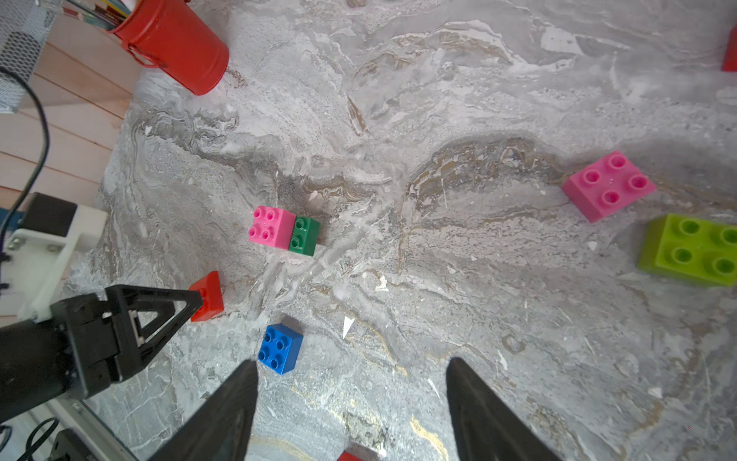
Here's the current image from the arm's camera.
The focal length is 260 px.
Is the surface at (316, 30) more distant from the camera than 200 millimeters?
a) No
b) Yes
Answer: b
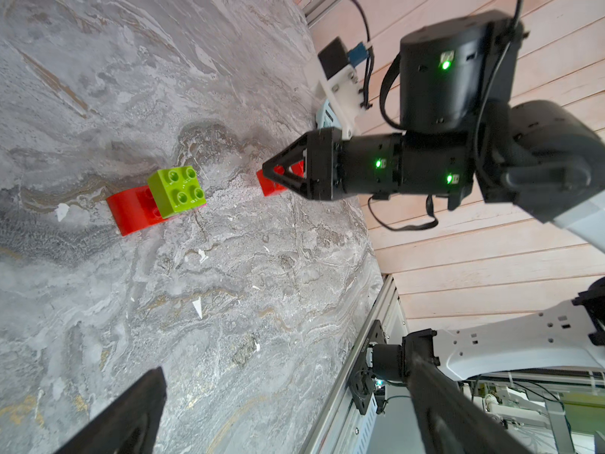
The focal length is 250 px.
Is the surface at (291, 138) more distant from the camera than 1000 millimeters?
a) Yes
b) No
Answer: b
